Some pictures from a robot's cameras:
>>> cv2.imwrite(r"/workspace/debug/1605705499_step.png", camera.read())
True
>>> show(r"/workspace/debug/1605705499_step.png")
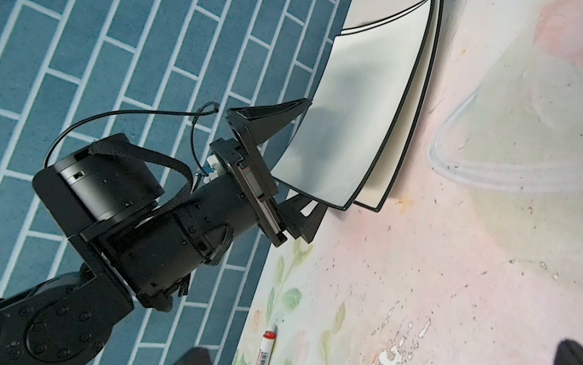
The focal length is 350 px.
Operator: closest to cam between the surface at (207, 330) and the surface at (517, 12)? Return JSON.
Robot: {"value": "surface at (517, 12)"}
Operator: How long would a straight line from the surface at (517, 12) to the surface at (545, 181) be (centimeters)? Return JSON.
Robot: {"value_cm": 14.4}
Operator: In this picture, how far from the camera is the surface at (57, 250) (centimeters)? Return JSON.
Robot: {"value_cm": 55.6}
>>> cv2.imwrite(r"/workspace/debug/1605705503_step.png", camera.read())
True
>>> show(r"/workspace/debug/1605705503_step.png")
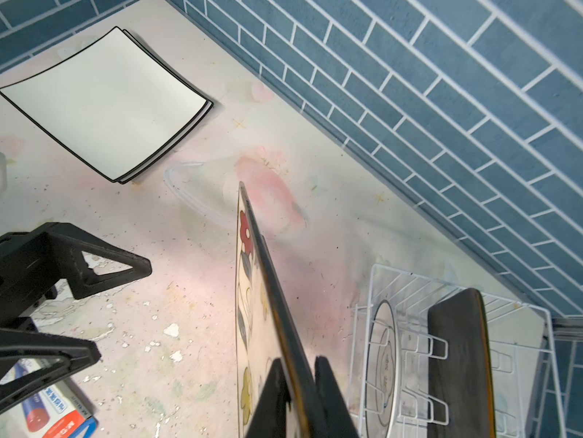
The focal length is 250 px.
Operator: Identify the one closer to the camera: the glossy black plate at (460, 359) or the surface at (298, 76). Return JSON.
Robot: {"value": "glossy black plate at (460, 359)"}
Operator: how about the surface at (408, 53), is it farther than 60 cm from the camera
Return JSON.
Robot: {"value": false}
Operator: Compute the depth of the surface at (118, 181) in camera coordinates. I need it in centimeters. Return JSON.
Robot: {"value_cm": 39.6}
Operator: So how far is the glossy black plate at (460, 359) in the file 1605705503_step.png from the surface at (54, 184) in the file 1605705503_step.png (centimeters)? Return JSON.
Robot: {"value_cm": 63.9}
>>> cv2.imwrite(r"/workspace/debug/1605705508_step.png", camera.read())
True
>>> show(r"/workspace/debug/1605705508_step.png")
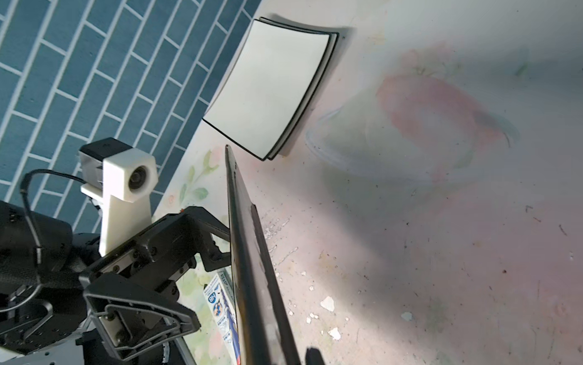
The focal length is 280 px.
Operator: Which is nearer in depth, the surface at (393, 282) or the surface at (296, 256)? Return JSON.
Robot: {"value": "surface at (393, 282)"}
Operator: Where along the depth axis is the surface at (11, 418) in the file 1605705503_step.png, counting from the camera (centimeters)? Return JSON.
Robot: {"value_cm": 30.1}
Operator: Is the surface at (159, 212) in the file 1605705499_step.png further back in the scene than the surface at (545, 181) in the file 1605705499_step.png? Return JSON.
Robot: {"value": true}
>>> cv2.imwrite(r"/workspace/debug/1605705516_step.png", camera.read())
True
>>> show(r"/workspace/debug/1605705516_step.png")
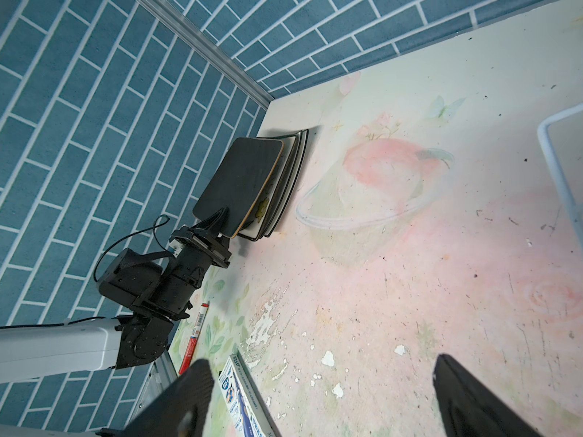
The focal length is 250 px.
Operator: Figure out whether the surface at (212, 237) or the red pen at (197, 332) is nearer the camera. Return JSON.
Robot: {"value": "surface at (212, 237)"}
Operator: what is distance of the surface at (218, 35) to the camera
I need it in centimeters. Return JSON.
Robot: {"value_cm": 63.8}
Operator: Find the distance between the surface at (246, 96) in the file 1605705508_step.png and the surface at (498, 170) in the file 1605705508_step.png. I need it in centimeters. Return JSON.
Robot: {"value_cm": 41.9}
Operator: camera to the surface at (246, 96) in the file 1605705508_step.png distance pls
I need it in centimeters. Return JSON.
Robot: {"value_cm": 55.6}
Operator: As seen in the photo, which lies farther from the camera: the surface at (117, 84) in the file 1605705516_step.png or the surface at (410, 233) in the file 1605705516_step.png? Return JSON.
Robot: {"value": "surface at (117, 84) in the file 1605705516_step.png"}
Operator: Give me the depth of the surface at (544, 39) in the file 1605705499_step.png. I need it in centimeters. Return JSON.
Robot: {"value_cm": 21.9}
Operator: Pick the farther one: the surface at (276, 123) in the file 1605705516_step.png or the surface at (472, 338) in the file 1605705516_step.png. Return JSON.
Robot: {"value": "surface at (276, 123) in the file 1605705516_step.png"}
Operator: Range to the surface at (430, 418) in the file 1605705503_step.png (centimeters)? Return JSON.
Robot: {"value_cm": 38.8}
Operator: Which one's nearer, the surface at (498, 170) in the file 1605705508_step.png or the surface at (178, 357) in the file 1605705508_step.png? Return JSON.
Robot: {"value": "surface at (498, 170) in the file 1605705508_step.png"}
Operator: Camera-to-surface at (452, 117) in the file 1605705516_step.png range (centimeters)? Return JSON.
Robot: {"value_cm": 30.0}
